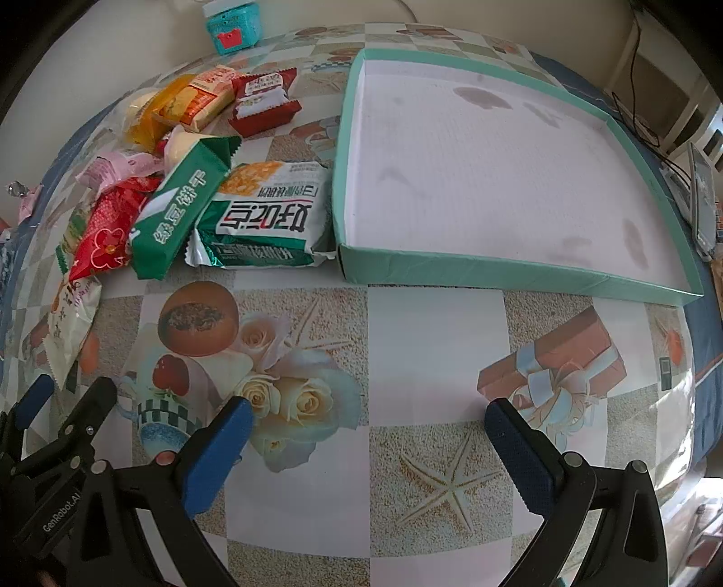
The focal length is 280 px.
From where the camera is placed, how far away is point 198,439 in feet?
0.23

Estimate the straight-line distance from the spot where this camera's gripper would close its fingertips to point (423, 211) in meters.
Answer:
0.10

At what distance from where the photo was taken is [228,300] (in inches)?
4.99

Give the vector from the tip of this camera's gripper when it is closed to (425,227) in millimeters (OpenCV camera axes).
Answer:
(29, -83, 6)

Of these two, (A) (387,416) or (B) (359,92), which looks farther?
(B) (359,92)

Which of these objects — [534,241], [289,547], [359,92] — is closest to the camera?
[289,547]

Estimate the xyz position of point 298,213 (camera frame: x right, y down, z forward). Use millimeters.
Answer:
(-28, -44, 108)

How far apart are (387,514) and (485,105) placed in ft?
0.98

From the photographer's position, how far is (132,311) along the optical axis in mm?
126

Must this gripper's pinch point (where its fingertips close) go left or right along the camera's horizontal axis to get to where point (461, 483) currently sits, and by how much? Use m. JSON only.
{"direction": "right", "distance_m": 0.040}

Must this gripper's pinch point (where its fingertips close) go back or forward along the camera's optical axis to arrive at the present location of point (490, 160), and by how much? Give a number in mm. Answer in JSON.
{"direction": "forward", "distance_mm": 23}

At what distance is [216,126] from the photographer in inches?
6.91

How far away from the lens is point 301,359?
118mm

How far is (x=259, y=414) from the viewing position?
0.364ft

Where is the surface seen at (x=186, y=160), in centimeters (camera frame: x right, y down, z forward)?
(-8.5, -7.5, 9.6)

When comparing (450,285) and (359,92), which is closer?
(450,285)

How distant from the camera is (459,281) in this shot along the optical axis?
0.380ft

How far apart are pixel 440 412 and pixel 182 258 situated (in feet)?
0.52

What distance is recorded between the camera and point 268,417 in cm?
11.1

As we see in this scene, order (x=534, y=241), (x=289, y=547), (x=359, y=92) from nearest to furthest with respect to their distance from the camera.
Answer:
(x=289, y=547), (x=534, y=241), (x=359, y=92)

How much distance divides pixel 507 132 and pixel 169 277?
261mm

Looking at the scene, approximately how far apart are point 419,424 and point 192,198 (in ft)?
0.48

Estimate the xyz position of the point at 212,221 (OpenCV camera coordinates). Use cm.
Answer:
(-7.1, -4.5, 10.9)

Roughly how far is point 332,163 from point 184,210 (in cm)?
9.3

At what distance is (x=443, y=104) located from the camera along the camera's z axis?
0.17 metres

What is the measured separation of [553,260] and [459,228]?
2.37 inches
